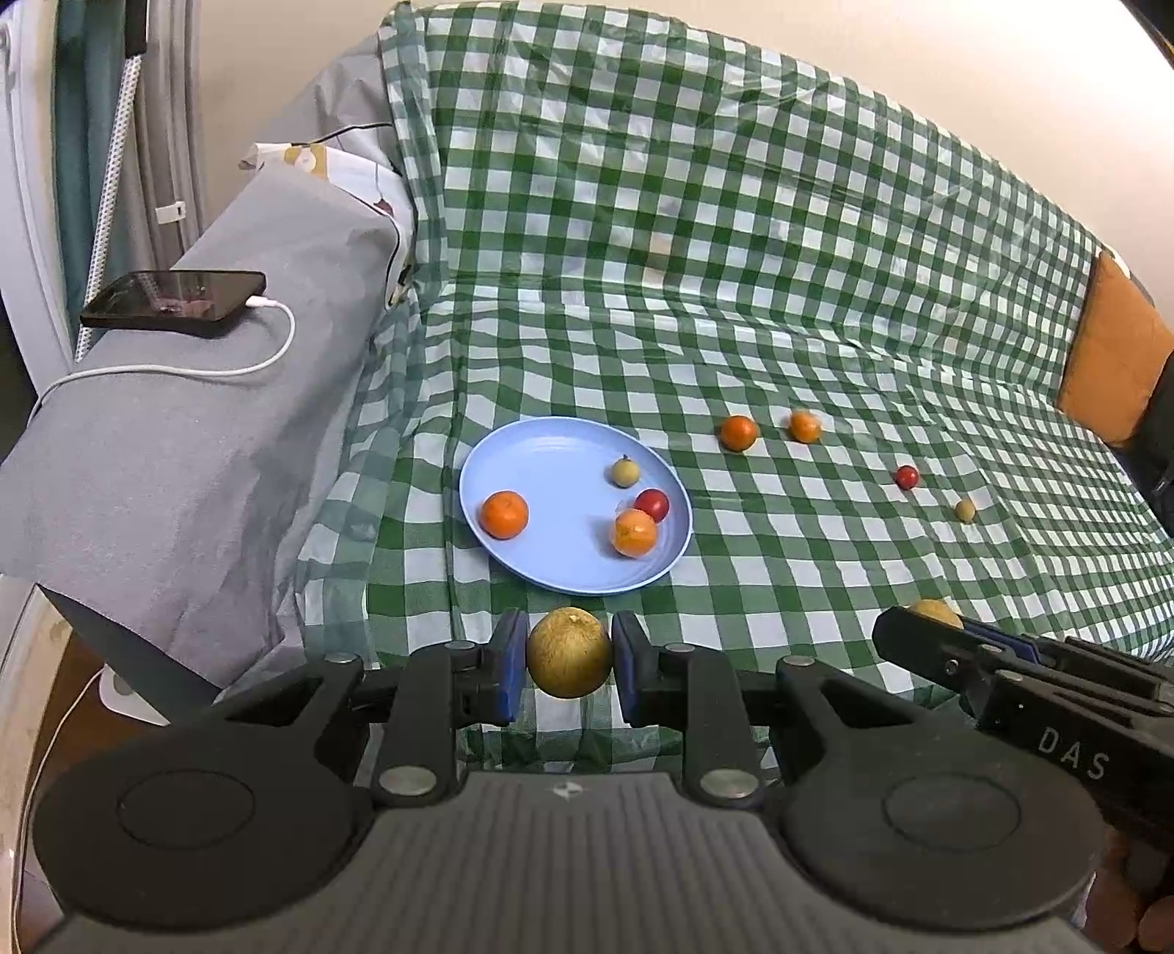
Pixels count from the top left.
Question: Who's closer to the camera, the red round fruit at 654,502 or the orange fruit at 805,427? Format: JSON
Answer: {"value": "red round fruit"}

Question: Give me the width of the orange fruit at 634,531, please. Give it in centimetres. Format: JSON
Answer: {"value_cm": 3.6}

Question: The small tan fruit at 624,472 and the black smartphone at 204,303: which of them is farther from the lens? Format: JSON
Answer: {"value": "small tan fruit"}

